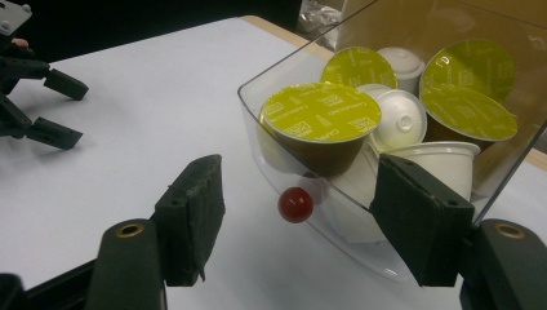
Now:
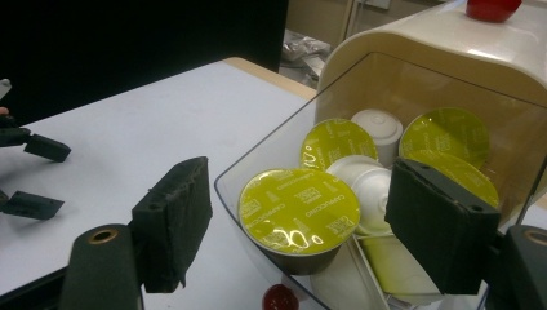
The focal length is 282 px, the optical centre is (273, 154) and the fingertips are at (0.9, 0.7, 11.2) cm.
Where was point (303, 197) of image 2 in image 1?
[326, 101]
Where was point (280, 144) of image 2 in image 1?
[301, 67]
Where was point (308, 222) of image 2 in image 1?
[330, 119]
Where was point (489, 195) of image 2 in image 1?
[508, 124]
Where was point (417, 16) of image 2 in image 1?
out of view
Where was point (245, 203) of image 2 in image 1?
[269, 105]
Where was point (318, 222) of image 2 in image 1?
[339, 119]
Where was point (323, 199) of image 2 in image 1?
[345, 104]
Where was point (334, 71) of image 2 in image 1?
[358, 3]
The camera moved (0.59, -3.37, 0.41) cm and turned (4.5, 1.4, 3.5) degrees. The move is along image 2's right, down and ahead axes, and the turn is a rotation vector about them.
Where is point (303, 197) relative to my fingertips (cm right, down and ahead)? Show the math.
In image 1: (326, 101)
Lens distortion: small
Corrected for the turn = (326, 101) rotated by (-4.5, -1.4, -3.5) degrees = (316, 121)
Disparity in y = 121 - 197 = -76 px
Pixels from centre = 121 - 154 = -33 px
Depth = (focal length * move down - pixels from centre * move ahead) / disparity = (282 * (-3.37) - (-33) * 0.41) / (-76) = (-950.34 - (-13.53)) / (-76) = -936.81 / (-76) = 12.3 cm
Right of the camera = (x - centre x) * depth / focal length = (303 - 273) * 12.3 / 282 = 1.3 cm
Down from the camera = (y - centre y) * depth / focal length = (197 - 154) * 12.3 / 282 = 1.9 cm
From the fingertips = (right, down, depth) - fingertips = (1.3, 1.9, 12.3) - (0.9, 0.7, 11.2) = (0.4, 1.2, 1.1) cm
Would the fingertips close on that exact spot? maybe
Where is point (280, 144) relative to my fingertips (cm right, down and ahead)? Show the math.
In image 1: (301, 67)
Lens distortion: small
Corrected for the turn = (301, 67) rotated by (-4.5, -1.4, -3.5) degrees = (289, 90)
Disparity in y = 90 - 144 = -54 px
Pixels from centre = 90 - 154 = -64 px
Depth = (focal length * move down - pixels from centre * move ahead) / disparity = (282 * (-3.37) - (-64) * 0.41) / (-54) = (-950.34 - (-26.24)) / (-54) = -924.1 / (-54) = 17.1 cm
Right of the camera = (x - centre x) * depth / focal length = (280 - 273) * 17.1 / 282 = 0.4 cm
Down from the camera = (y - centre y) * depth / focal length = (144 - 154) * 17.1 / 282 = -0.6 cm
From the fingertips = (right, down, depth) - fingertips = (0.4, -0.6, 17.1) - (0.9, 0.7, 11.2) = (-0.5, -1.3, 5.9) cm
Would the fingertips close on that exact spot? no
